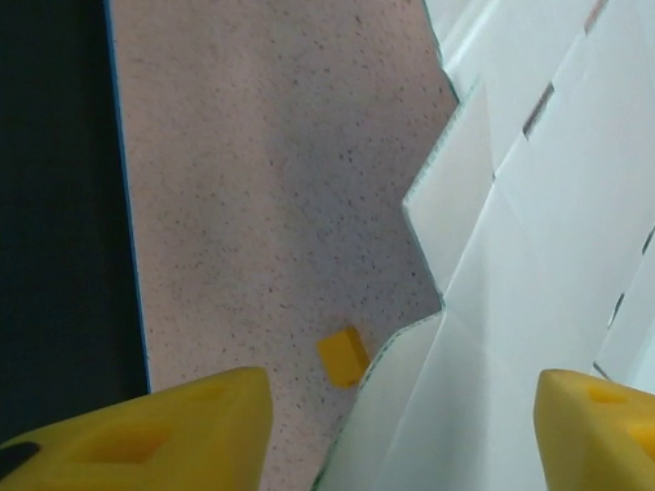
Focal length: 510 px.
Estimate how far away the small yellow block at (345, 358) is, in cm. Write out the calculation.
True size ≈ 3.6 cm
Edges: (324, 368), (364, 350)
Size in pixels = √((364 - 324)² + (368 - 350)²) = 44 px
Distance = focal length × true size / size in pixels = 510 × 3.6 / 44 = 41.7 cm
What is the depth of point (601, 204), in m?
0.20
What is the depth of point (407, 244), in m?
0.38
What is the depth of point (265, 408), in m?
0.09
